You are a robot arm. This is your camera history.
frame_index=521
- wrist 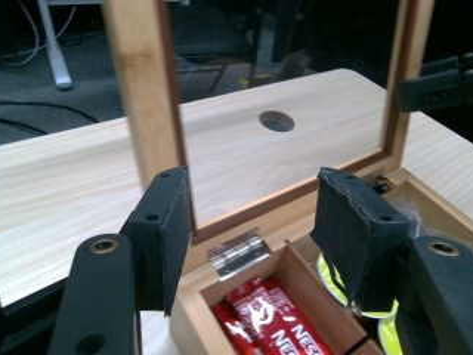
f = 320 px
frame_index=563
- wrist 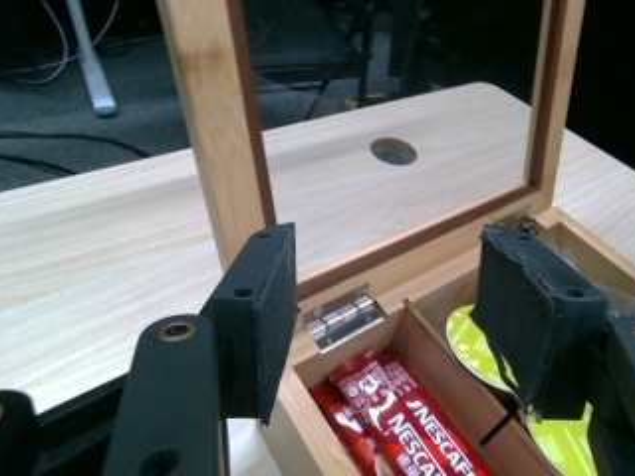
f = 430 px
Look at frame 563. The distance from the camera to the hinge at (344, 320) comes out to 8.2 inches.
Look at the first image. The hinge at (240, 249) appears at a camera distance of 8.0 inches.
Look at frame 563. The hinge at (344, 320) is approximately 0.7 inches in width.
